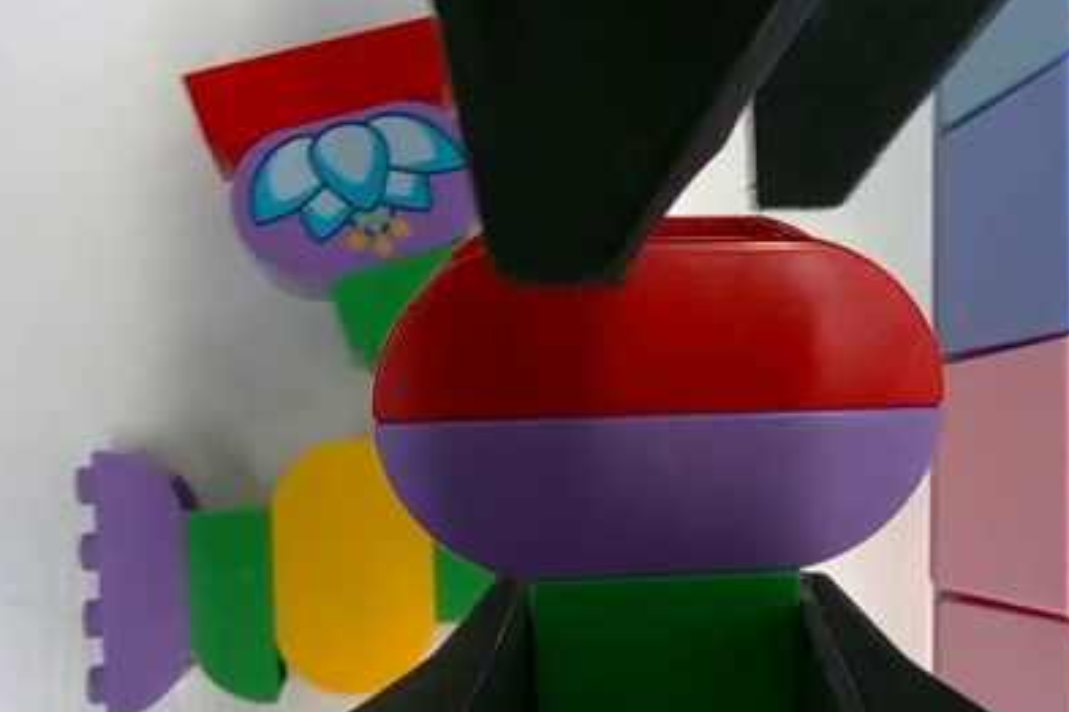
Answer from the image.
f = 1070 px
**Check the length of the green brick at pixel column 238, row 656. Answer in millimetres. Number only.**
44

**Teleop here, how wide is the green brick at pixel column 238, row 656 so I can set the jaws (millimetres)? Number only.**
19

